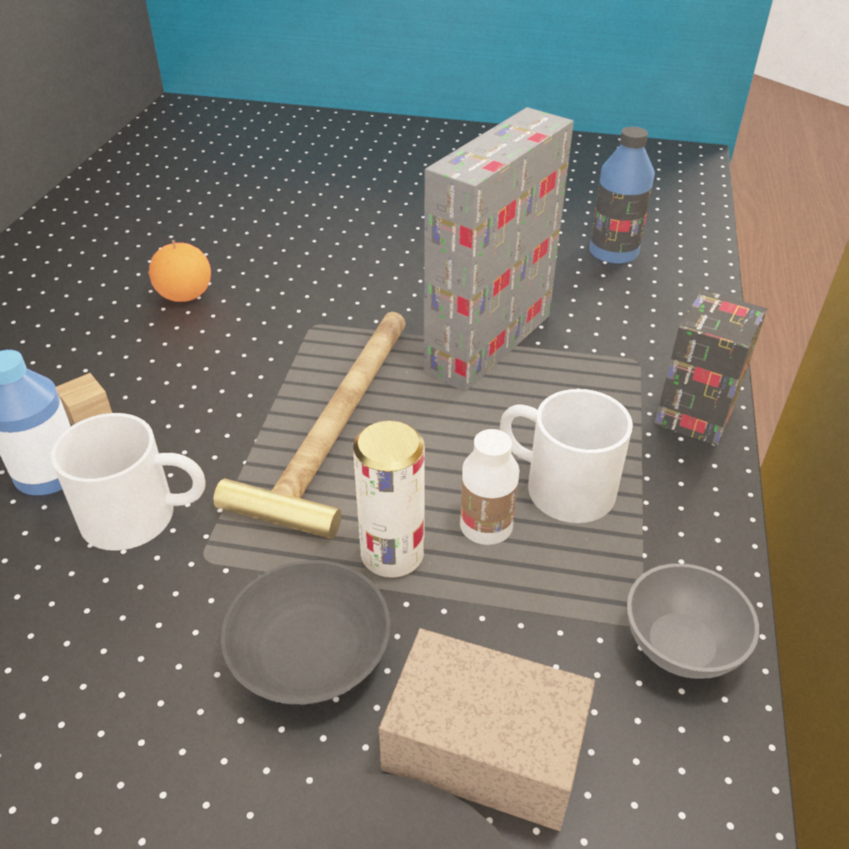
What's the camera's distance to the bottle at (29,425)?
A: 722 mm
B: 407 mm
A
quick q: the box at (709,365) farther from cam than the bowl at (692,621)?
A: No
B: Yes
B
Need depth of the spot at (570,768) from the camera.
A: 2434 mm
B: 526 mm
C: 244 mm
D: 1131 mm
B
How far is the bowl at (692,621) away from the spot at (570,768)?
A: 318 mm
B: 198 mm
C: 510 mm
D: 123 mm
B
